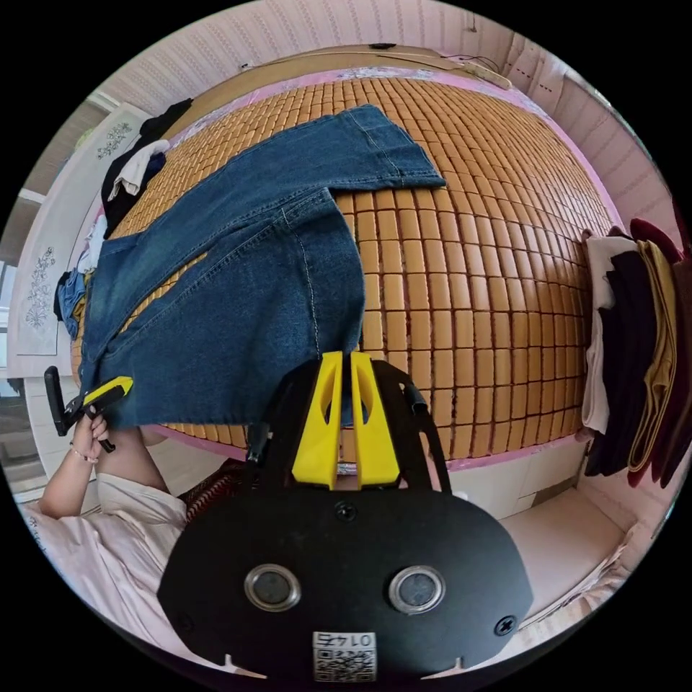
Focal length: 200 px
Find the distance between the surface at x=445, y=439 and the camera. (Unit: centimeters) Reply in plain English.
Looks like 20.0cm.
What is the depth value of the surface at x=233, y=284 in centimeters? Reply in plain English.
Estimated at 22.6cm.
Calculate the distance from the surface at x=456, y=426 to the surface at x=233, y=284. (Unit: centimeters) Reply in plain English.
About 31.9cm apart.
Taking depth into account, what's the distance between the surface at x=455, y=371 and the surface at x=445, y=439 in centimeters? Reply in plain English.
That's roughly 7.7cm.
From the camera, how far is the surface at x=456, y=426 in centimeters? Reply in plain English.
Estimated at 19.9cm.
Give an estimate of the distance between the surface at x=183, y=427 and the surface at x=339, y=199. (Unit: centimeters) Reply in plain English.
Roughly 41.2cm.
Which one's nearer, the surface at x=339, y=199 or the surface at x=183, y=427? Reply in plain English.
The surface at x=339, y=199, I think.
Guess how far the surface at x=404, y=176 is from the lens. (Unit: centimeters) Reply in plain English.
The camera is 19.4cm from the surface at x=404, y=176.
